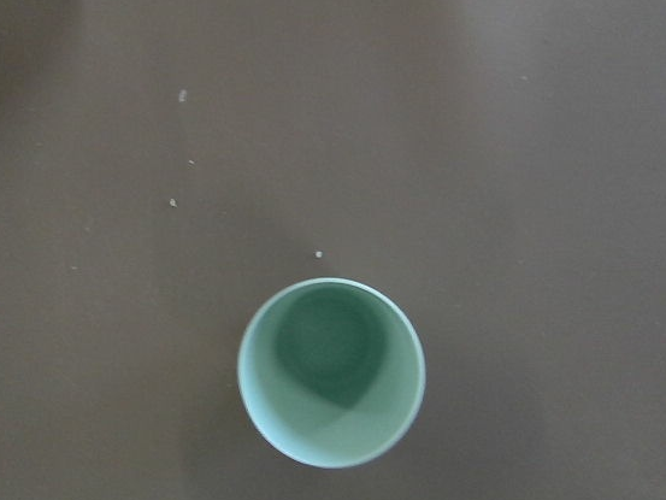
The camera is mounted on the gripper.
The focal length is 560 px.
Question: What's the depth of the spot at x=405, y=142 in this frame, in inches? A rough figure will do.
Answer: 12 in

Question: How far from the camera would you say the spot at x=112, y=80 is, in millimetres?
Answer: 314 mm

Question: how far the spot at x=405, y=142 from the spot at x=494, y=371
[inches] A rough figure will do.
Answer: 5 in

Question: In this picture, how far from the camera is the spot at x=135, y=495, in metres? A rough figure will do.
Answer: 0.31 m

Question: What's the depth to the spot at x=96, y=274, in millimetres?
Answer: 312 mm

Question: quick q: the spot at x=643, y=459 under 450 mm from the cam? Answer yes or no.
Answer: yes

